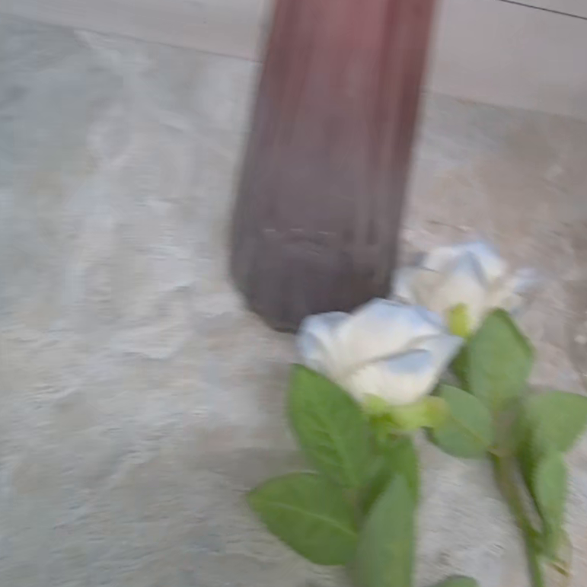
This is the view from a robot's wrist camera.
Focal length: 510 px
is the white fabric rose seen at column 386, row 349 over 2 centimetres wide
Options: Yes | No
Yes

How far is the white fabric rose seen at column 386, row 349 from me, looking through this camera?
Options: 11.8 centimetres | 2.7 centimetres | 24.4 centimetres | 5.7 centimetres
24.4 centimetres

